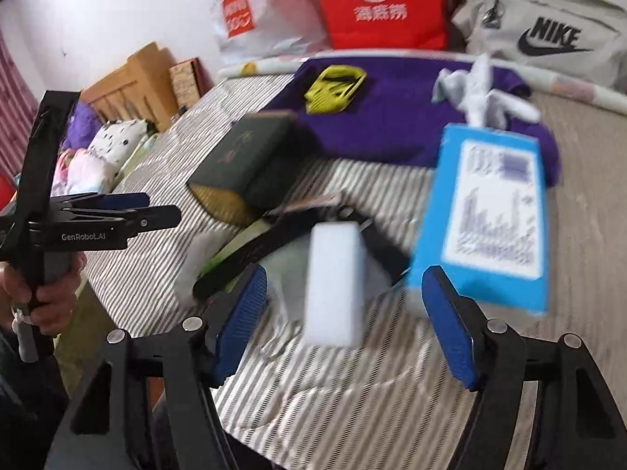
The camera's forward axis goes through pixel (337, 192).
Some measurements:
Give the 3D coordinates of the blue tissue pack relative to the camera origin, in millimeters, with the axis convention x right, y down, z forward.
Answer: (88, 19, 161)
